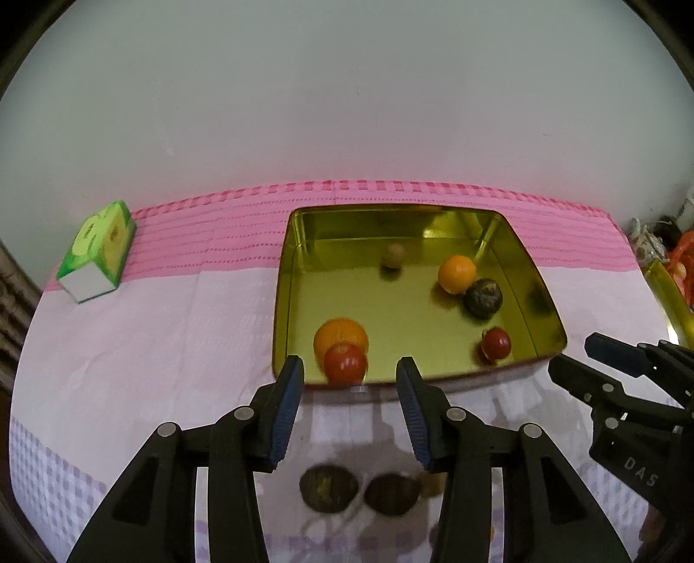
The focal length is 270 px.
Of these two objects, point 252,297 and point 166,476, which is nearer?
point 166,476

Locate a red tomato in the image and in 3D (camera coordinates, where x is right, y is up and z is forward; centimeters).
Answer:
(345, 363), at (-0.2, -4.3, 15.8)

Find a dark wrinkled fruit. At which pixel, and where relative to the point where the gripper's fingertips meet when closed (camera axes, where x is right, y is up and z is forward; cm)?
(484, 298), offset (12.5, 3.0, 9.4)

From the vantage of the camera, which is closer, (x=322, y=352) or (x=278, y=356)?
(x=278, y=356)

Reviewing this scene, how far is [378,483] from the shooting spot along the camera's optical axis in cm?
14.3

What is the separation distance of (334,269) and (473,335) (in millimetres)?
150

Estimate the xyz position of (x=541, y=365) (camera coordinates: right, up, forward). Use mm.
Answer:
(170, -64, 183)

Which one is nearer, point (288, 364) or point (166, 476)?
point (166, 476)

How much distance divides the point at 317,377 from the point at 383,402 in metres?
0.055

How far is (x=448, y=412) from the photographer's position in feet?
0.248

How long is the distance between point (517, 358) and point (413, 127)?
303 mm

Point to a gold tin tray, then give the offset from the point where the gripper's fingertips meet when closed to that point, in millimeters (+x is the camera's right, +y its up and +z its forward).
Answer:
(534, 282), offset (179, 45, 82)

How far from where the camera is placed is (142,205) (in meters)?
0.338

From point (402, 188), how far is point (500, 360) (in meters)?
0.260

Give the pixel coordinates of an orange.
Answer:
(341,337)

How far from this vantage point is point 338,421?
18.3cm

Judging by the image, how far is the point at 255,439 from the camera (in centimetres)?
6.8

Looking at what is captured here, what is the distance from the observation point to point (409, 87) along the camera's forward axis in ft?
0.828

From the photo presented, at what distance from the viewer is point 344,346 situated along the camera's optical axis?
0.163 metres

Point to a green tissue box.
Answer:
[98, 251]

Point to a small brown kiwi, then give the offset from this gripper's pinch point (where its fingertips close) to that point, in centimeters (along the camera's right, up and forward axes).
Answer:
(394, 256), offset (4.5, 7.1, 13.0)

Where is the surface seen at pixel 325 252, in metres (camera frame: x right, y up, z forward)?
(-0.025, 0.043, 0.282)

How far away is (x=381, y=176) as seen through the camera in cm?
35.5
